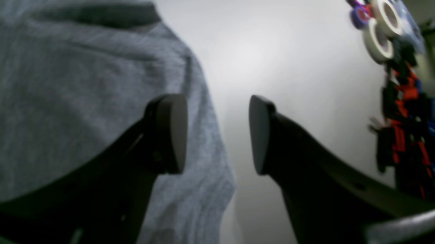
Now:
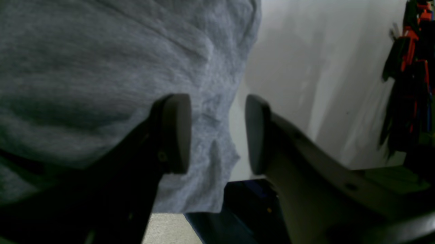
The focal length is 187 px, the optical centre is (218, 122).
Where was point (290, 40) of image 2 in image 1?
hidden
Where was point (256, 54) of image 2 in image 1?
[236, 198]
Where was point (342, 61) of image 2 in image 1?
hidden
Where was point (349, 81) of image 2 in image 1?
hidden
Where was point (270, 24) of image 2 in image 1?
[243, 168]
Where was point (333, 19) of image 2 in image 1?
hidden
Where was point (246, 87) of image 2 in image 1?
[231, 232]
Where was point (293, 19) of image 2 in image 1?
hidden
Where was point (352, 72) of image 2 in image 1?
hidden
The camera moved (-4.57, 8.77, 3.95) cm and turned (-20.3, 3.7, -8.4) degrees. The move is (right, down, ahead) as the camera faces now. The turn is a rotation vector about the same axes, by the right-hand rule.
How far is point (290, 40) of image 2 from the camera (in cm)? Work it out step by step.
Match in image 1: hidden, so can't triangulate
Depth: about 24.0 cm
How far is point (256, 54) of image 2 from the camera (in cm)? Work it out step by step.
Match in image 1: (236, 198)
Lens distortion: small
Without the rotation = (236, 198) rotated by (20.3, -3.7, 8.4) degrees = (217, 129)
Shift in y = 129 - 54 = 75 px
Pixels from centre = 129 - 122 = 7 px
Depth = (focal length * move down - pixels from centre * move ahead) / shift = (187 * 8.77 - 7 * 3.95) / 75 = (1639.99 - 27.65) / 75 = 1612.34 / 75 = 21.5 cm
